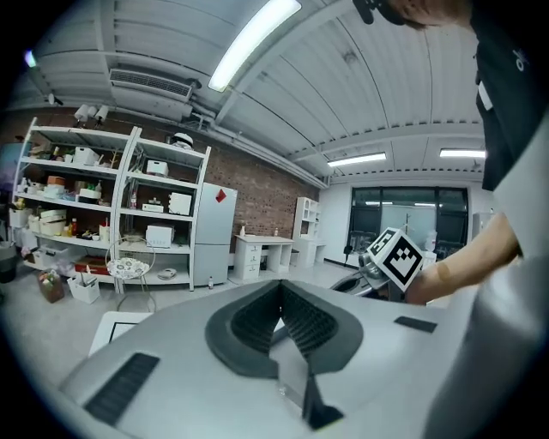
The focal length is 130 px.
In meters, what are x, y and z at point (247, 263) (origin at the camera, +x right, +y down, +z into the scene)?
(-0.512, 0.796, 2.171)

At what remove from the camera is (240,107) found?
168.6cm

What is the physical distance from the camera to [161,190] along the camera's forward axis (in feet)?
5.289

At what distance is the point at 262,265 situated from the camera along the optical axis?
2886 mm

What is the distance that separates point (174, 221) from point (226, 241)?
0.921 m

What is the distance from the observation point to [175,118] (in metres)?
1.464

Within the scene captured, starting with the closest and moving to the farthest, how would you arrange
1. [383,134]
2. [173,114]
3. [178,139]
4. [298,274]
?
1. [178,139]
2. [173,114]
3. [383,134]
4. [298,274]

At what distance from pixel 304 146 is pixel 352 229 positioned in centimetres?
296.1

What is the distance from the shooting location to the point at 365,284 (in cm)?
17.3

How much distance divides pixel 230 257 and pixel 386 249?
2685 mm

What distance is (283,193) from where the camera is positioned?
3361 millimetres

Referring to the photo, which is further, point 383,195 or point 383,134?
point 383,195

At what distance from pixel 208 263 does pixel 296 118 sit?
2.683 metres

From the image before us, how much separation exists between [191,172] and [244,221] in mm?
1381

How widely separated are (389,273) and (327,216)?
171.57 inches

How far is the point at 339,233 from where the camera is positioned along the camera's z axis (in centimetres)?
386.0

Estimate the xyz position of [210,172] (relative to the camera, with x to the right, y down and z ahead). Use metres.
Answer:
(-1.202, -0.832, 2.137)

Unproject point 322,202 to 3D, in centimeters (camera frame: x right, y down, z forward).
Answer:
(159.9, -55.2, 440.6)

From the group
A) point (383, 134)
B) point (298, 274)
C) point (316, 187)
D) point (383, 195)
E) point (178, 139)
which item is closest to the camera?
point (178, 139)

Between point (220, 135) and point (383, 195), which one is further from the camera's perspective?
point (383, 195)

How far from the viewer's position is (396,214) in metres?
2.919

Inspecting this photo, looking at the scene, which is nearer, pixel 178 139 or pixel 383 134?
pixel 178 139

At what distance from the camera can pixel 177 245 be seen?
1.494m
